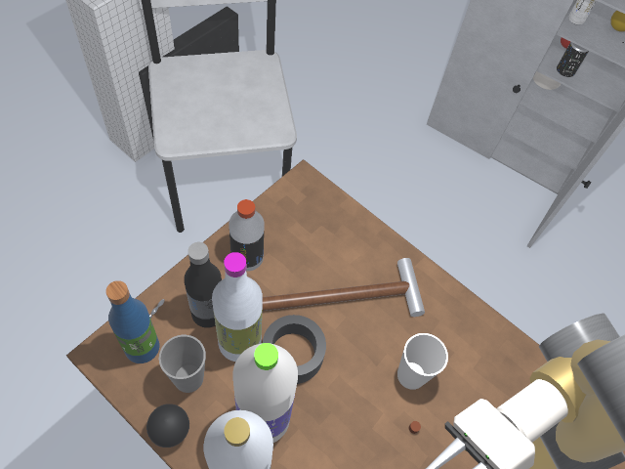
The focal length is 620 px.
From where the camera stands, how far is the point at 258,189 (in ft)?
7.87

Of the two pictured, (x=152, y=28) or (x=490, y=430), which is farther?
(x=152, y=28)

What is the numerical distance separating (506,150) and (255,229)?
5.884 ft

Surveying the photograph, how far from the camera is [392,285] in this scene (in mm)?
1157

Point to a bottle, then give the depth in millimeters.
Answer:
[237,309], 914 millimeters

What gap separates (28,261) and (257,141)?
931mm

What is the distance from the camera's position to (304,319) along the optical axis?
42.74 inches

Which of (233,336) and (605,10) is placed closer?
(233,336)

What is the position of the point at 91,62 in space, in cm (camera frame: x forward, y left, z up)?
(206.3, 73.1, 57.0)

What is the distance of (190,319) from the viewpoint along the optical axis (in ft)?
3.67

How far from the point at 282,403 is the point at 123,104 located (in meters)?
1.60

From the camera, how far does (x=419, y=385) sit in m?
1.06

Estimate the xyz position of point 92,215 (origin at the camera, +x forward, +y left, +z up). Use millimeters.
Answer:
(2282, 805, 70)

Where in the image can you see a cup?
[184,362]

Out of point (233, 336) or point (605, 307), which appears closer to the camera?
point (233, 336)

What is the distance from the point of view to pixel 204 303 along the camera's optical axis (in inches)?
40.26

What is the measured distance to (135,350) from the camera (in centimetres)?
101.5

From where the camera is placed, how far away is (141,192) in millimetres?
2348

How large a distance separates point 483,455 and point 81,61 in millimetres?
2496
